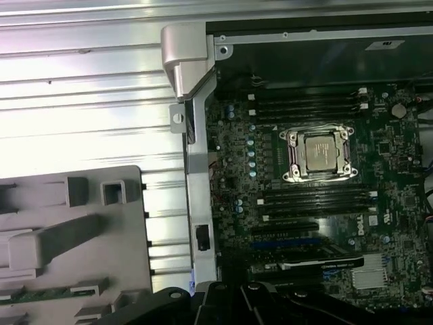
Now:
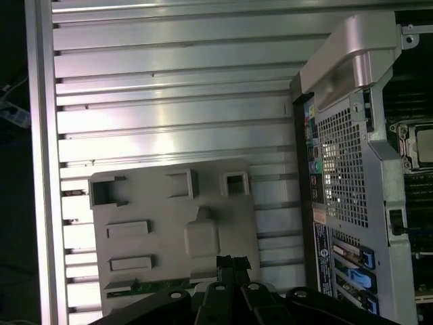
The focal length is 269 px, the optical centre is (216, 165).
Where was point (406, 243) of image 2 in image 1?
[211, 258]
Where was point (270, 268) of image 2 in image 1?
[161, 276]
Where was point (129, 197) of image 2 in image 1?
[20, 204]
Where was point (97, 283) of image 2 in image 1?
out of view
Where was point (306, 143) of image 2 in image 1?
hidden
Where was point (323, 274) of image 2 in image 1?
hidden
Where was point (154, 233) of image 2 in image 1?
hidden
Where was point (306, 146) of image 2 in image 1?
hidden
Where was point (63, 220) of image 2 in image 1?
out of view
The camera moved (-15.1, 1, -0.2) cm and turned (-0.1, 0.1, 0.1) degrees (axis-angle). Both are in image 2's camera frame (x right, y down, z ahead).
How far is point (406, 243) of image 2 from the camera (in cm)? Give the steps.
In image 1: (211, 258)
Lens distortion: small
With the camera's turn undone = (211, 258) rotated by (0.1, -0.1, -0.1) degrees = (211, 257)
Shift in x = 211 − 406 = -195 px
Pixels from centre = 211 − 216 = -5 px
Depth = (focal length × move right − pixels from centre × move ahead) ÷ shift = (269 × (-15.1) − (-5) × (-0.2)) ÷ (-195) = (-4061.9 − 1) ÷ (-195) = -4062.9 ÷ (-195) = 20.8 cm
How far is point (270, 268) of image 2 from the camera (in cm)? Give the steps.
In image 1: (161, 276)
Lens distortion: small
With the camera's turn undone = (161, 276) rotated by (0.1, -0.1, -0.1) degrees = (161, 276)
Shift in x = 161 − 270 = -109 px
Pixels from centre = 161 − 216 = -55 px
Depth = (focal length × move right − pixels from centre × move ahead) ÷ shift = (269 × (-15.1) − (-55) × (-0.2)) ÷ (-109) = (-4061.9 − 11) ÷ (-109) = -4072.9 ÷ (-109) = 37.4 cm
